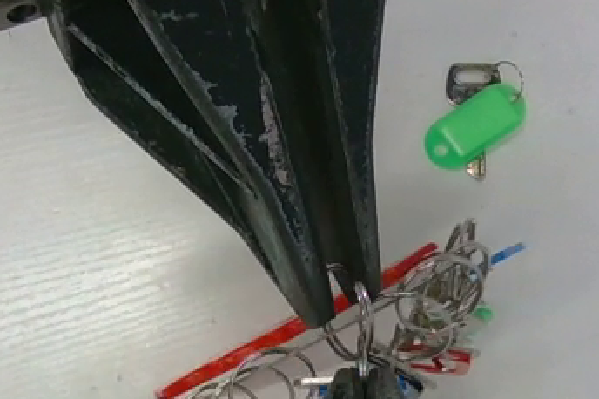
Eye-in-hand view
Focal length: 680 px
Is the green-tagged key at pixel (493,114) closest to the left or right edge of the photo?
Answer:
right
Would tapping the green-tagged key at pixel (493,114) from the right move it closer to the middle of the image?
Answer:
yes
